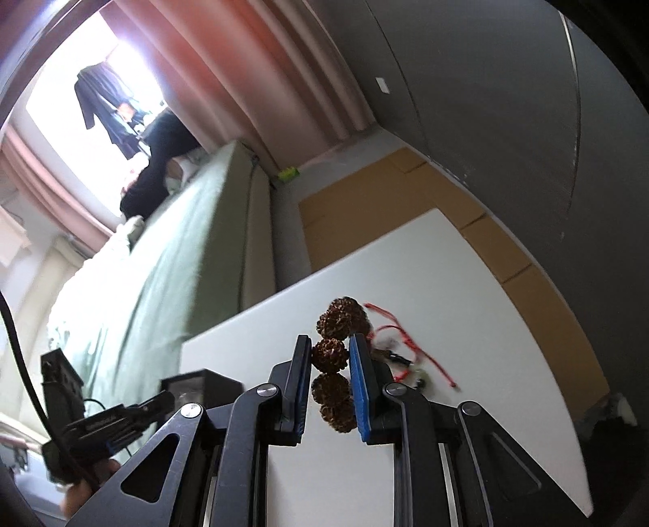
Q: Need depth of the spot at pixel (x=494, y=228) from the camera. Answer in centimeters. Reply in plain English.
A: In camera coordinates, the spot at pixel (x=494, y=228) has a depth of 66.8 cm.
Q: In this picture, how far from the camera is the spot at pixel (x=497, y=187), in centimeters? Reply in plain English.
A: The camera is separated from the spot at pixel (x=497, y=187) by 59.0 cm.
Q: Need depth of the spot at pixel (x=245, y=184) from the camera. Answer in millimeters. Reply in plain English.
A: The range from the camera to the spot at pixel (x=245, y=184) is 1042 mm.
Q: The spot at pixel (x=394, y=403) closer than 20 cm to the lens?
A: yes
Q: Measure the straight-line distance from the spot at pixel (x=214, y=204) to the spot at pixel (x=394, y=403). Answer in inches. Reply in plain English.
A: The distance from the spot at pixel (x=214, y=204) to the spot at pixel (x=394, y=403) is 32.0 in.
